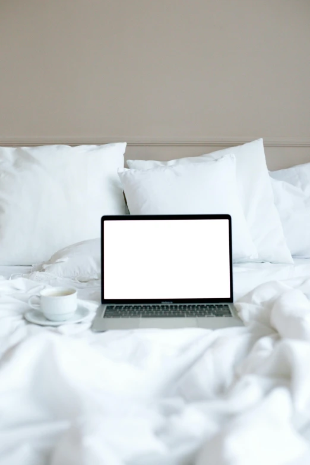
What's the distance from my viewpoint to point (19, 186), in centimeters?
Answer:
214.8 centimeters from the camera.
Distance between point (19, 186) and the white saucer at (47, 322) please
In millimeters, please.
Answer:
Looks like 830 millimeters.
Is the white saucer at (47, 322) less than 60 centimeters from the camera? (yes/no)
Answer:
no
